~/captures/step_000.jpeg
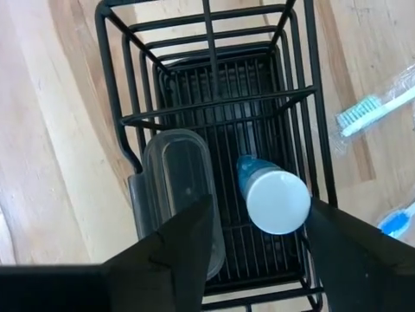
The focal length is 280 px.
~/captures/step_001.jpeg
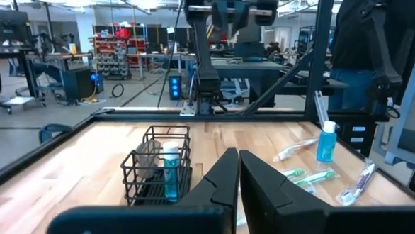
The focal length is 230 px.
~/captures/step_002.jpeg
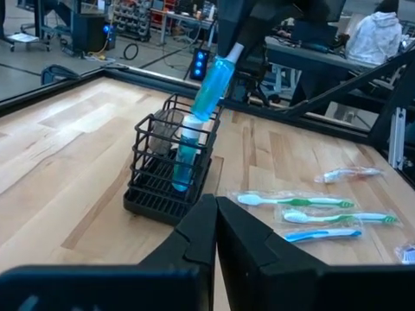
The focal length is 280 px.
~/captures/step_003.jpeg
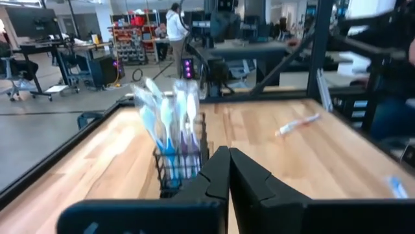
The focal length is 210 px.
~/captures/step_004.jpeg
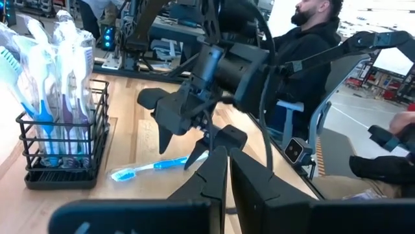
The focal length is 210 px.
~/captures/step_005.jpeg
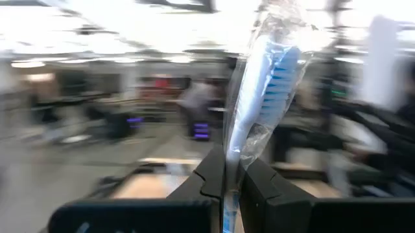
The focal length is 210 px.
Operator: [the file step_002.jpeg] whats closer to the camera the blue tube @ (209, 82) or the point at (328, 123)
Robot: the blue tube @ (209, 82)
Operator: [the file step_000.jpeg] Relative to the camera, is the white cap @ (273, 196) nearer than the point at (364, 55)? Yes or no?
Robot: yes
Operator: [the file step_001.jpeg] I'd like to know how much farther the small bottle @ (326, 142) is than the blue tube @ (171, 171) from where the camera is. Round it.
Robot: approx. 15 cm
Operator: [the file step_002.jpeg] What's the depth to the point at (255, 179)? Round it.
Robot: approx. 47 cm
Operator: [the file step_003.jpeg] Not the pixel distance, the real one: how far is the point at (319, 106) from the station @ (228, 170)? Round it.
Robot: approx. 69 cm
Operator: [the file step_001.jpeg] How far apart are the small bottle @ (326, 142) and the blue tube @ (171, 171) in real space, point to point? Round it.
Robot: approx. 36 cm
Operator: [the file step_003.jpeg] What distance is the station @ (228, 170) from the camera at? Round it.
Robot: approx. 8 cm
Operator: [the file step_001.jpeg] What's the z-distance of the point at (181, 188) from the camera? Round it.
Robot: approx. 38 cm
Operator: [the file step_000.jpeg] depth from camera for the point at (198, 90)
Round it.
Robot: approx. 21 cm
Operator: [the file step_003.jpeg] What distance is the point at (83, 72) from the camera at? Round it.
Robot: approx. 340 cm
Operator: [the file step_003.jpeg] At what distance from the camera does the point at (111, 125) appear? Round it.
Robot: approx. 62 cm
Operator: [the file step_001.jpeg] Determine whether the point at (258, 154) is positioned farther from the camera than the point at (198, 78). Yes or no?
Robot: no
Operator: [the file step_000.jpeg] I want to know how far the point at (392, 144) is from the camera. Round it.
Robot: approx. 22 cm
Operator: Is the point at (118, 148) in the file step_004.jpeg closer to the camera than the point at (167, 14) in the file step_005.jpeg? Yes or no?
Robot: yes
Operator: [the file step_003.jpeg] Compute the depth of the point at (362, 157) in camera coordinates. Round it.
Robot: approx. 43 cm
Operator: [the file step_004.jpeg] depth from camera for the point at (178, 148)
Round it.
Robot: approx. 41 cm
